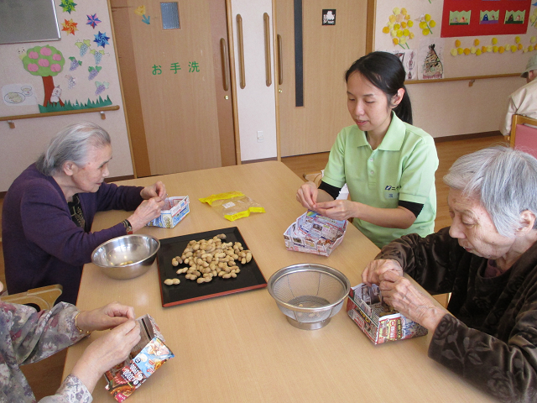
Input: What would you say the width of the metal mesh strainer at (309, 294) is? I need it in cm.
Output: 22.7 cm wide.
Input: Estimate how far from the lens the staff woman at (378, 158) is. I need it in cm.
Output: It's roughly 213.7 cm from the lens.
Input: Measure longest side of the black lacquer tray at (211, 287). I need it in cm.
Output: Probably 31.6 cm.
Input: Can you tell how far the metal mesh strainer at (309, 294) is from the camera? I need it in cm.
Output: The depth is 165.8 cm.
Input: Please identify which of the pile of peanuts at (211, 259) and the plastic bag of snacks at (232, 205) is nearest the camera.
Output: The pile of peanuts, I think.
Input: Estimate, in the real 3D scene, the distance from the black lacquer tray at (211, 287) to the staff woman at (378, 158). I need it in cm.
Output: Looks like 85.4 cm.
